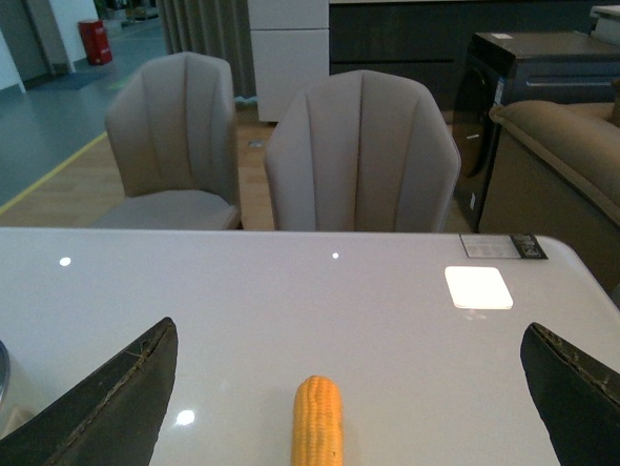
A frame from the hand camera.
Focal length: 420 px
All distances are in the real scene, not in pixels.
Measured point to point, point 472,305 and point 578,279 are 20.1 centimeters apart.
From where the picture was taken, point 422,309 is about 61.5 centimeters away.
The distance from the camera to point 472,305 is 62.3 centimeters.
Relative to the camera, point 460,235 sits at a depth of 78.7 centimeters.
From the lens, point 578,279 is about 66.9 centimeters away.
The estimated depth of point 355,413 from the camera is 46.0 centimeters.
